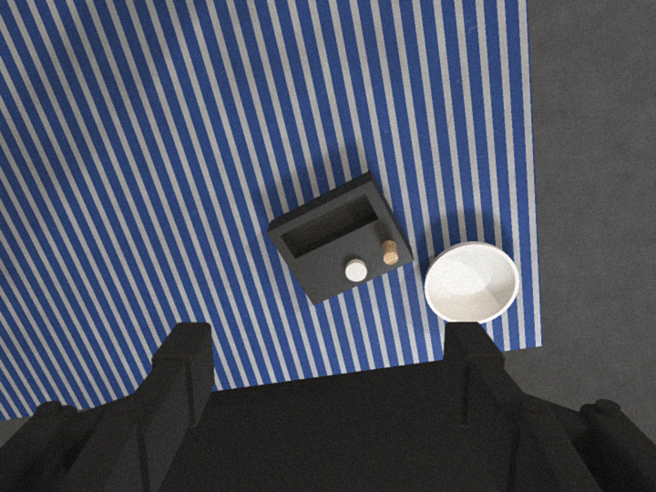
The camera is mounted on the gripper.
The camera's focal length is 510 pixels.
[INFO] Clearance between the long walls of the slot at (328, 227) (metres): 0.030
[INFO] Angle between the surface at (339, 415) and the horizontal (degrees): 90
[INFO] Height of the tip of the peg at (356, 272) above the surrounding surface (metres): 0.008
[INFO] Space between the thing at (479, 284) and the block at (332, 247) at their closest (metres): 0.020
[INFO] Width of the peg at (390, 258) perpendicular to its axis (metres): 0.014
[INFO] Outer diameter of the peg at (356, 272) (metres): 0.022
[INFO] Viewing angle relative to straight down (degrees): 26
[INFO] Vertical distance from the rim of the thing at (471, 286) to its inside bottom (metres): 0.028
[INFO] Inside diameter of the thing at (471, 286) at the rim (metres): 0.090
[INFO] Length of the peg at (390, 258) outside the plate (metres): 0.026
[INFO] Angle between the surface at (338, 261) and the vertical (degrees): 90
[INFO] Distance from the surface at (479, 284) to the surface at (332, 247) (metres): 0.175
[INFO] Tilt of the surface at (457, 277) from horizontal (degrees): 0
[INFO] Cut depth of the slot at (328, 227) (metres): 0.022
